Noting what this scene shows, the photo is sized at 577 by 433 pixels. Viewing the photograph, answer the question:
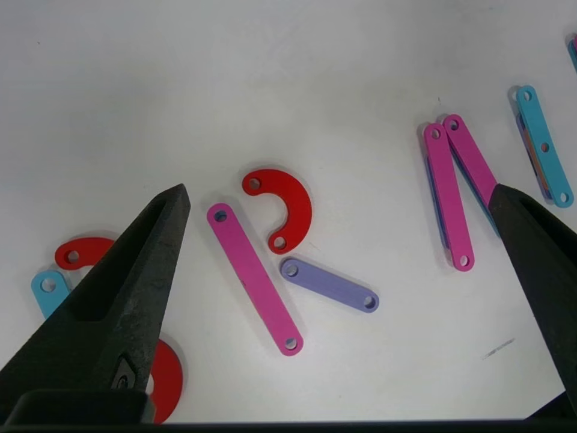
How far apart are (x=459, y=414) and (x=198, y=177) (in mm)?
305

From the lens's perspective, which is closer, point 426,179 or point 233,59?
point 233,59

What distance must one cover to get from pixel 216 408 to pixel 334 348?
0.103m

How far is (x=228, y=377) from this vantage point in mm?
304

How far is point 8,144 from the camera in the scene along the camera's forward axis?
0.283 metres

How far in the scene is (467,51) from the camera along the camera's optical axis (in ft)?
1.116

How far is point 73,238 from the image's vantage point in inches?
11.33

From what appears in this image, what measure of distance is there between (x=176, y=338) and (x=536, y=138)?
35.5 centimetres

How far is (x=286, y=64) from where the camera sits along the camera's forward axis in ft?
1.029

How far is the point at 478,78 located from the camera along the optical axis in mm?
341

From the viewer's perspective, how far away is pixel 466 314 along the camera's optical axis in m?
0.338

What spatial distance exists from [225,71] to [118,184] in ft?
0.389

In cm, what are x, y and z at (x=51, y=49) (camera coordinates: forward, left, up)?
(28.8, 17.1, 12.1)

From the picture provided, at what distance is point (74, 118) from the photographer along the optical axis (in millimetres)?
289

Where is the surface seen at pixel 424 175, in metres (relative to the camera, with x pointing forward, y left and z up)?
(0.332, -0.119, 0.036)

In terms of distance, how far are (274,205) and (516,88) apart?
0.253 metres

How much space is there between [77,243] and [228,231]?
0.104m

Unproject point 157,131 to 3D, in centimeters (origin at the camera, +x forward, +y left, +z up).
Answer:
(29.8, 9.8, 6.4)

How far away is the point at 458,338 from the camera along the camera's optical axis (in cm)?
33.7

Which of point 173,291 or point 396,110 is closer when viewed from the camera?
point 173,291

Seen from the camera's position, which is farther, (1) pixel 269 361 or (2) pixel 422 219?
(2) pixel 422 219
